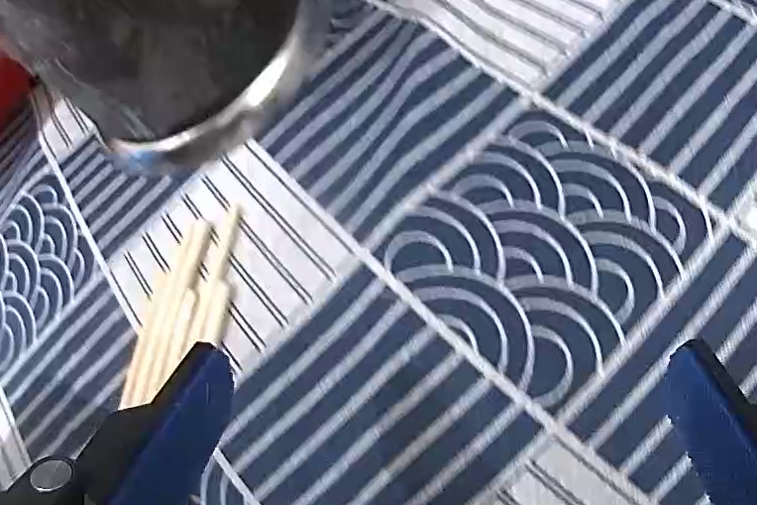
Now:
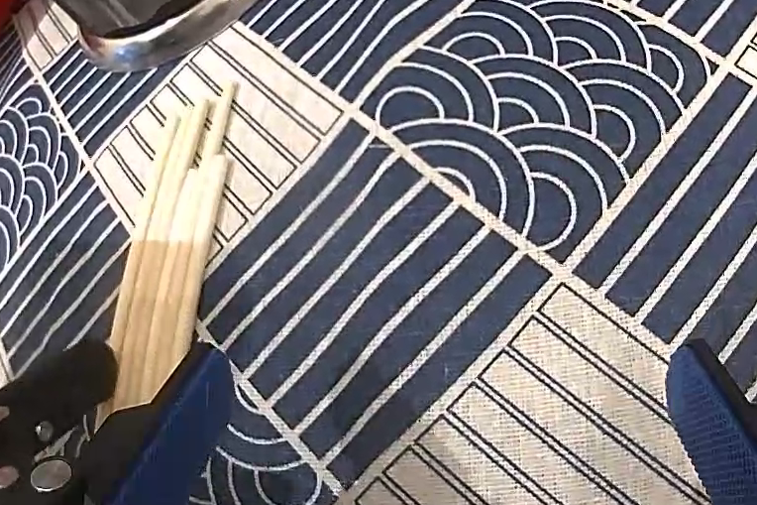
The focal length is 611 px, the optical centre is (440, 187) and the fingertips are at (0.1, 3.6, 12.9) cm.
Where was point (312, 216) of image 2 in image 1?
[323, 354]
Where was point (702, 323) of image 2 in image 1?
[683, 478]
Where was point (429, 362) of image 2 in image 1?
[429, 502]
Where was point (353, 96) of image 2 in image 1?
[363, 237]
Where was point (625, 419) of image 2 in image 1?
out of view
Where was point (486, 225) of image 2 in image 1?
[487, 378]
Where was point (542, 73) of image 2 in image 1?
[548, 227]
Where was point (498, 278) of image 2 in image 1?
[496, 429]
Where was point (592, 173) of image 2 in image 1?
[589, 331]
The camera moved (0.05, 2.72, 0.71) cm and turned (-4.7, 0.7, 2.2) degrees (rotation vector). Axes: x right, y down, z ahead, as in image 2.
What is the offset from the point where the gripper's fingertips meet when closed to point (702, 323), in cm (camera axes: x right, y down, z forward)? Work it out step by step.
Match in image 1: (683, 478)
Lens distortion: too large to triangulate
Depth by eye: about 12.7 cm
Right of the camera: about 6.0 cm
Down from the camera: about 3.1 cm
Offset = (right, down, depth) - fingertips = (6.0, 3.1, 12.7) - (0.1, 3.6, 12.9) = (5.9, -0.5, -0.2) cm
Between the fingers? no
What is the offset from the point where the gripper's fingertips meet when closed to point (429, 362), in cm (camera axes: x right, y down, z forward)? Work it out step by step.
Match in image 1: (429, 502)
Lens distortion: too large to triangulate
Depth by eye: about 14.0 cm
Right of the camera = (x - centre x) * depth / focal length = (429 - 440) * 14.0 / 611 = -0.3 cm
Down from the camera = (y - centre y) * depth / focal length = (362 - 187) * 14.0 / 611 = 4.0 cm
Offset = (right, down, depth) - fingertips = (-0.3, 4.0, 14.0) - (0.1, 3.6, 12.9) = (-0.4, 0.4, 1.1) cm
Between the fingers? maybe
